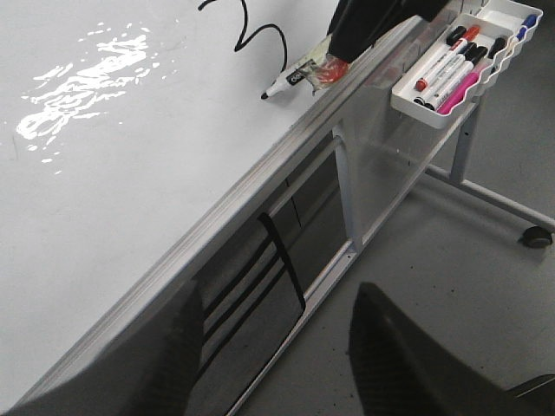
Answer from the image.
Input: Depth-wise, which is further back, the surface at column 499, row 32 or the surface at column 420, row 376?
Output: the surface at column 499, row 32
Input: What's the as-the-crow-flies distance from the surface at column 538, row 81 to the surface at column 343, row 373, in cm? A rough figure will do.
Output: approx. 114 centimetres
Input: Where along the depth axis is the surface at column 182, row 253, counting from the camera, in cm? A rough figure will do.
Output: approx. 33 centimetres
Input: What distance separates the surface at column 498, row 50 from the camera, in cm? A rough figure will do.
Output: approx. 60 centimetres
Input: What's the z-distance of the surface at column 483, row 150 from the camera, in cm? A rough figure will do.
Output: approx. 132 centimetres
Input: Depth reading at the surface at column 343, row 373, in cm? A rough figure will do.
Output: approx. 103 centimetres
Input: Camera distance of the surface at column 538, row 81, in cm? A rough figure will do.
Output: approx. 143 centimetres
